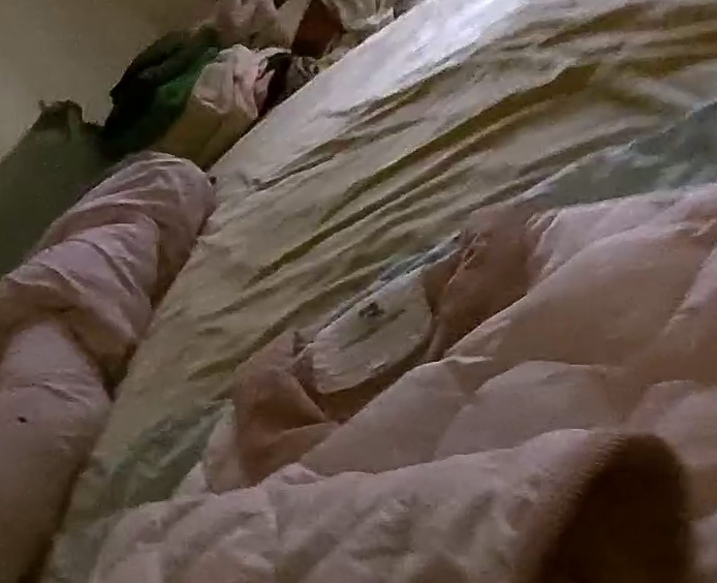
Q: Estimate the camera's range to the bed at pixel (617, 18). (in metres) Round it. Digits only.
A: 0.55
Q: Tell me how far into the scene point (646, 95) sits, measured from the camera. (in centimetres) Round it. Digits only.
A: 41
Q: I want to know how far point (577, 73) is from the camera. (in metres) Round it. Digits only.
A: 0.51
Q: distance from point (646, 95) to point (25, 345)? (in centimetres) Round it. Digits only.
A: 91
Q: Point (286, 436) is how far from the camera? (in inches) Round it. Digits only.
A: 15
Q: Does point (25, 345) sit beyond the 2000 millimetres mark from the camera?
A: no
